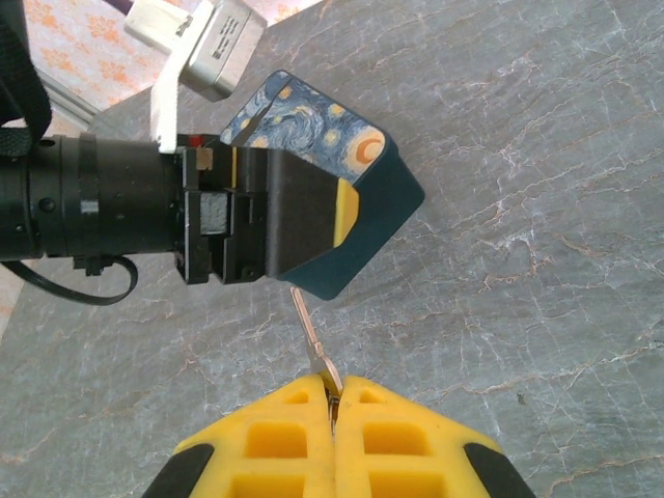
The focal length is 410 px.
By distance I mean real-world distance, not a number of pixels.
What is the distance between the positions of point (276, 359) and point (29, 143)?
0.237m

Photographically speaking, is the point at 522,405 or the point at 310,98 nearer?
the point at 522,405

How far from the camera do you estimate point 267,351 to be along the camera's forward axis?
0.350 meters

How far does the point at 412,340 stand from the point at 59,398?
1.473 ft

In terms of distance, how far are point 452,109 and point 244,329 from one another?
0.883ft

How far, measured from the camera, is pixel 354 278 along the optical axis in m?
0.333

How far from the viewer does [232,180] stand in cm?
19.4

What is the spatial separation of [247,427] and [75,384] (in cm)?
52.1

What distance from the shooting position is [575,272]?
25.0 cm

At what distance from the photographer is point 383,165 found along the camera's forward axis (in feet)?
0.894

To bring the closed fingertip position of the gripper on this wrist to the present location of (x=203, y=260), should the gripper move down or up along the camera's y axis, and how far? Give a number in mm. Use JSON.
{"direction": "up", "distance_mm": 28}

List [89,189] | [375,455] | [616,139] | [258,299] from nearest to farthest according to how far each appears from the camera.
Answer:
1. [375,455]
2. [89,189]
3. [616,139]
4. [258,299]

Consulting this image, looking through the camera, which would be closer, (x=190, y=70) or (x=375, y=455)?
(x=375, y=455)

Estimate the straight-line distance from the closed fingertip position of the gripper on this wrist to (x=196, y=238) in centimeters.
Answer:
10.7

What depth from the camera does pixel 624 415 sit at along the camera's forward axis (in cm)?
21.2

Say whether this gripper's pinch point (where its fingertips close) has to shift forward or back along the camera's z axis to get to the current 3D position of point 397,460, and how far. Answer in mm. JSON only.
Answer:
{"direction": "back", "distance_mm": 33}

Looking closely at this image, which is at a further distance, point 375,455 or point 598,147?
point 598,147

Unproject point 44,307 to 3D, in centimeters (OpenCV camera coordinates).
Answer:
(-43.2, 9.2, 59.3)

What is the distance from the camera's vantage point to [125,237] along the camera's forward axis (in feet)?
0.598

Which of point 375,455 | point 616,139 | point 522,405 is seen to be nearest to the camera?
point 375,455

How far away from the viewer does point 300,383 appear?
8.7 cm

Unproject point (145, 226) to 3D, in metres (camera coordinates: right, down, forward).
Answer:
(-0.087, -0.009, 0.184)

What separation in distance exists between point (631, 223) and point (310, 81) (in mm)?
353

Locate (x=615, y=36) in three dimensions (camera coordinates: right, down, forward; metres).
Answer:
(0.206, -0.154, 0.297)

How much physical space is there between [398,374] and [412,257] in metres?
0.087

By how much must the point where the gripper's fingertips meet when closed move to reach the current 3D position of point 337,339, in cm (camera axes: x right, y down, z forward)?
(0.1, 3.9, 22.5)

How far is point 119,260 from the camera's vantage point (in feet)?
0.662
